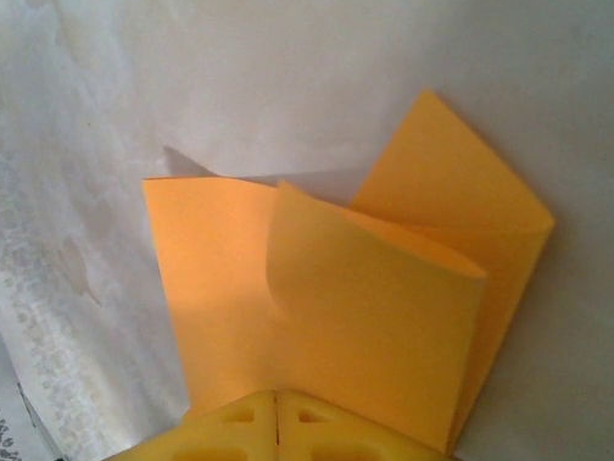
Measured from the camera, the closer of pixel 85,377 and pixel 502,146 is pixel 502,146.
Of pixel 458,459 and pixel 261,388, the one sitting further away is pixel 261,388.
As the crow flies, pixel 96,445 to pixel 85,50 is 28.4 centimetres.
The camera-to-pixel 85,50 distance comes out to 11.2 centimetres.
